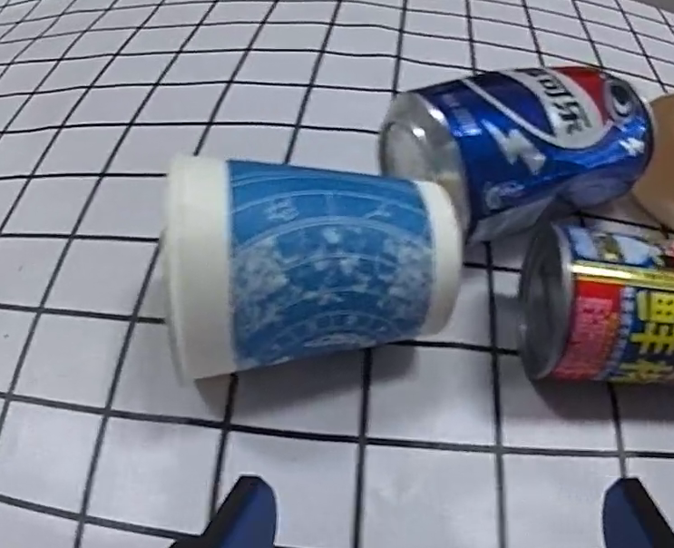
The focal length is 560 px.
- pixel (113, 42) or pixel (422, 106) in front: pixel (422, 106)
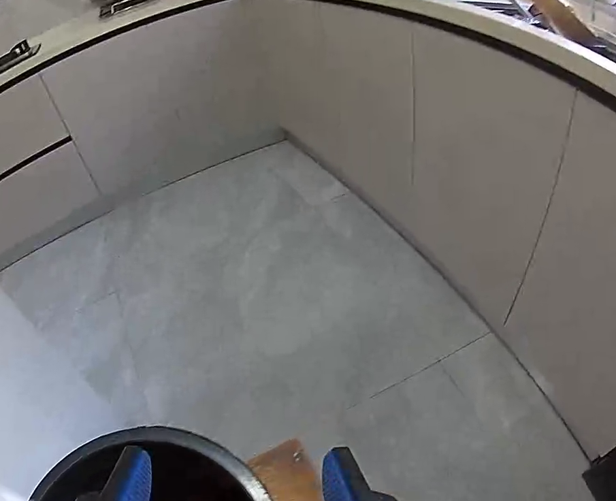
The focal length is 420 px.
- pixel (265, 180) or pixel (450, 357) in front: pixel (450, 357)
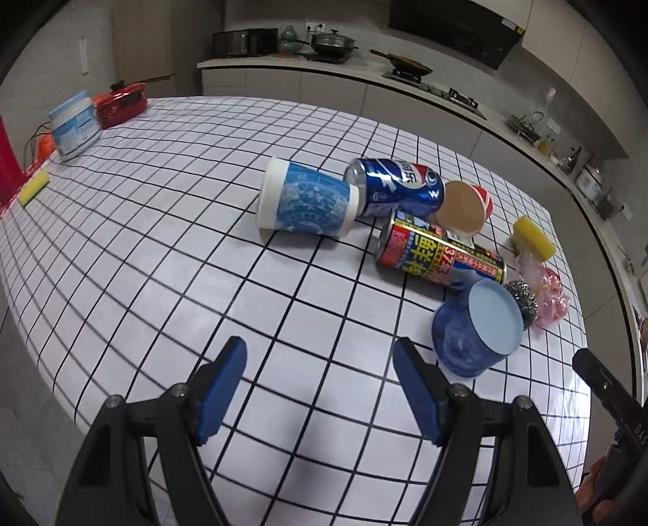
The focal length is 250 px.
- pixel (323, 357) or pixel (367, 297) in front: pixel (323, 357)
